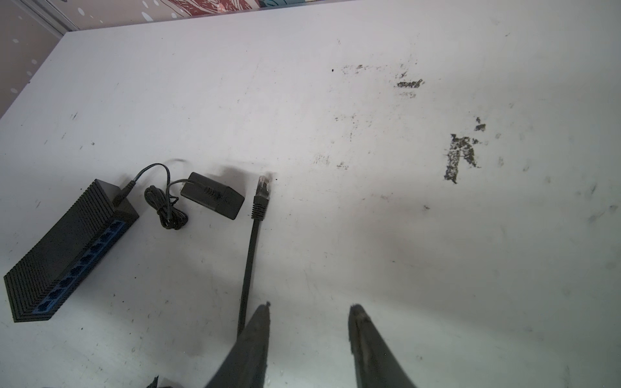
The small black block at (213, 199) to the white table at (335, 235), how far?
11.8 cm
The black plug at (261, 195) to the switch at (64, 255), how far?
22.9 cm
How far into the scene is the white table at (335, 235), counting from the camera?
20.1 cm
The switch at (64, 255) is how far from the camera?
23.8 cm
